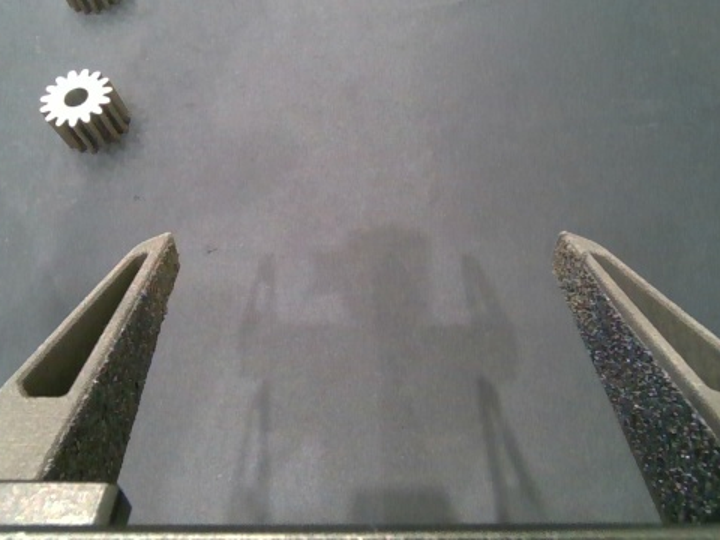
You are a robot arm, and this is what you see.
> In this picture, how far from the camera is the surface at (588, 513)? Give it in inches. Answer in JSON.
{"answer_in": 8.2}
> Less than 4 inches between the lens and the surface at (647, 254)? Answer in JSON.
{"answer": false}
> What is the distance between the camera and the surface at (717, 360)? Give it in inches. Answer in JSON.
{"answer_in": 3.5}
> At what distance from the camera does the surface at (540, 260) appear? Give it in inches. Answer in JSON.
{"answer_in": 10.0}
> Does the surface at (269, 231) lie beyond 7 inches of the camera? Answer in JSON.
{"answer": true}
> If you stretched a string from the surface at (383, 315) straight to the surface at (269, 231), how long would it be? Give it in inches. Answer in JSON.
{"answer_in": 3.0}
